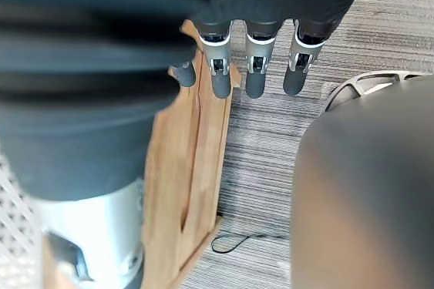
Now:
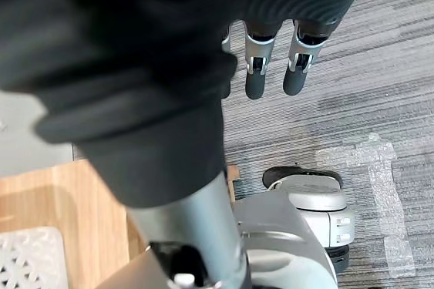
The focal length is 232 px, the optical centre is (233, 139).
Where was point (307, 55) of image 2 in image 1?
on the gripper
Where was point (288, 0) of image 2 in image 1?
on the gripper
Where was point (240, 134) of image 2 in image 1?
hidden
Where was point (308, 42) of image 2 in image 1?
on the gripper
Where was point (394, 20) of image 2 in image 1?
out of view
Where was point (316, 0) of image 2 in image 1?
on the gripper
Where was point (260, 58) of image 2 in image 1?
on the gripper
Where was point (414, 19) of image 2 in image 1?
out of view
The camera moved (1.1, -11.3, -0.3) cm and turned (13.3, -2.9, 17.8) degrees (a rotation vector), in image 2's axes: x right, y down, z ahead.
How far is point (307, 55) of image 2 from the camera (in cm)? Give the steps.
Match in image 1: it moves with the camera, so can't triangulate
Depth ≈ 14.7 cm
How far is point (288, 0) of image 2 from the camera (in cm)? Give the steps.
Match in image 1: it moves with the camera, so can't triangulate
Depth ≈ 7.5 cm
